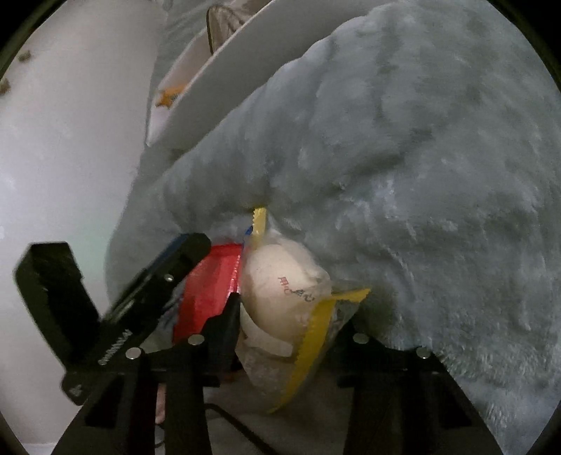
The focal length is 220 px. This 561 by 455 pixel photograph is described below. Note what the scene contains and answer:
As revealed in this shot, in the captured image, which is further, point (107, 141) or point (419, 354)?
point (107, 141)

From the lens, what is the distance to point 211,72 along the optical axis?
0.395ft

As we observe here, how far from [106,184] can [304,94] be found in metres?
0.596

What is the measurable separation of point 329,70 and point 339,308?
0.101m

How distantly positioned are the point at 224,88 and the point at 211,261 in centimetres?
14.2

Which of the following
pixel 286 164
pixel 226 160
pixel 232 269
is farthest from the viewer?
pixel 232 269

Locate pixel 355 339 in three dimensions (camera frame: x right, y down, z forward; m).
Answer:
(0.032, 0.040, 0.078)

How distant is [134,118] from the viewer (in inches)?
19.38

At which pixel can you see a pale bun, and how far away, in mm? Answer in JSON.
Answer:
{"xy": [281, 287], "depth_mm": 99}

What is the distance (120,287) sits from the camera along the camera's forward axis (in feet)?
0.836

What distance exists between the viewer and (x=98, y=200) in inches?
16.41

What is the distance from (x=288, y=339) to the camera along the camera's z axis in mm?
94

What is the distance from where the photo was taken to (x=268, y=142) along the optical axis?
0.097 meters

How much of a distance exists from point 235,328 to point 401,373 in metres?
0.078

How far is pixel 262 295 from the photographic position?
10.3cm

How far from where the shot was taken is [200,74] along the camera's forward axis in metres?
0.120

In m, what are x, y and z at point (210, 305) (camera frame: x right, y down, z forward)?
(-0.049, 0.047, 0.153)

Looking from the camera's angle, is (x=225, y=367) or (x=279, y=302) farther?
(x=279, y=302)
